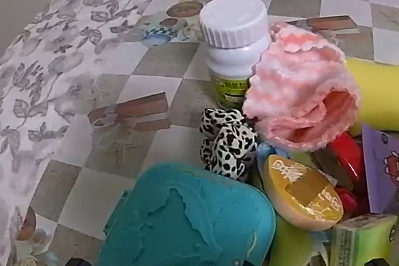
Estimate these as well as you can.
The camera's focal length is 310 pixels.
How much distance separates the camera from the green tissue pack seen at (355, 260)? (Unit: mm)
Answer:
~170 millimetres
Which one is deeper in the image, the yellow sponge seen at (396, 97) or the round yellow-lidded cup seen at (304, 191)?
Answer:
The yellow sponge
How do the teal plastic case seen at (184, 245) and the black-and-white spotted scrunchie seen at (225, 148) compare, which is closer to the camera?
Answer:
The teal plastic case
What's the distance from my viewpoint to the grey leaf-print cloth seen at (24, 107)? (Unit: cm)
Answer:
~39.0 centimetres
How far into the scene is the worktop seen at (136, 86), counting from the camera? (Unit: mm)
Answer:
~354 millimetres
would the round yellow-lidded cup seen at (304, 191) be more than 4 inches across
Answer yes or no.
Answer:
No
